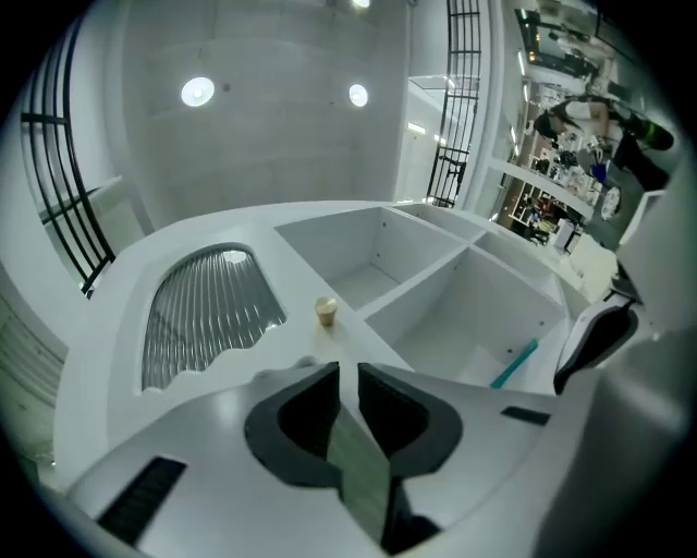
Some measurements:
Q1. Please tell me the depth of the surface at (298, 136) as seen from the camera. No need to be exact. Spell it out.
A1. three hundred fifty-five centimetres

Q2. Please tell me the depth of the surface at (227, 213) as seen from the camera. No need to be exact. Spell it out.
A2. one hundred thirty-five centimetres

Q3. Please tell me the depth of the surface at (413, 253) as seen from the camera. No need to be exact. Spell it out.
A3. fifty-two centimetres

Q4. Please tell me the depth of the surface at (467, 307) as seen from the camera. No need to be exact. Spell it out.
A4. forty-two centimetres

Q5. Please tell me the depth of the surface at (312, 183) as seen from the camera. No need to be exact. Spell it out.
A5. four hundred fifty-seven centimetres

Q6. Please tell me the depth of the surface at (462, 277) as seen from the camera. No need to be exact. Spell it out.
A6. forty-one centimetres

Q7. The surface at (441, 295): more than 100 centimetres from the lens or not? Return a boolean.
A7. false

